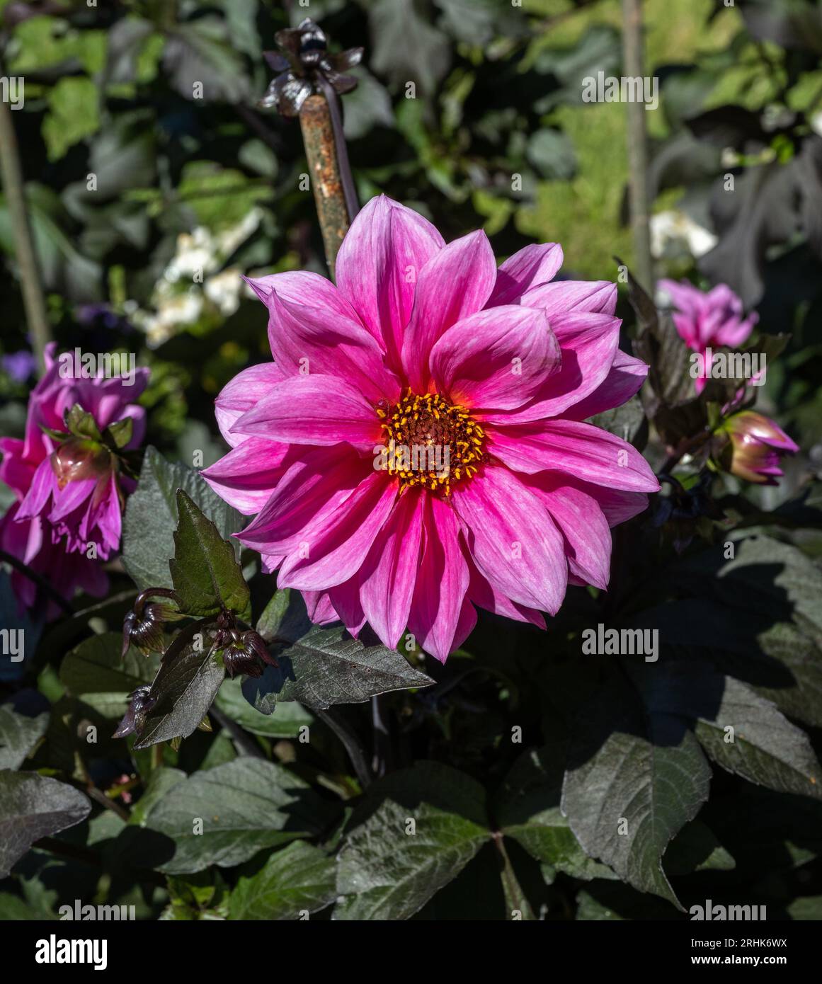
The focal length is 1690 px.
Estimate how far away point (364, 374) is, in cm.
40.6
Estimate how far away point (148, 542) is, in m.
0.450
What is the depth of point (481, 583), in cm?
41.0
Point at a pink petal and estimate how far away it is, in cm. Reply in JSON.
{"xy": [573, 454], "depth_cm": 39.9}
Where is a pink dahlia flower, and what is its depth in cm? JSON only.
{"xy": [431, 433], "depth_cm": 41.3}
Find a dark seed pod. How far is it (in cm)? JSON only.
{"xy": [306, 67], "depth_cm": 44.0}
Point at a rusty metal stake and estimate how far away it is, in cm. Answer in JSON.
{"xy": [325, 174], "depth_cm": 44.2}
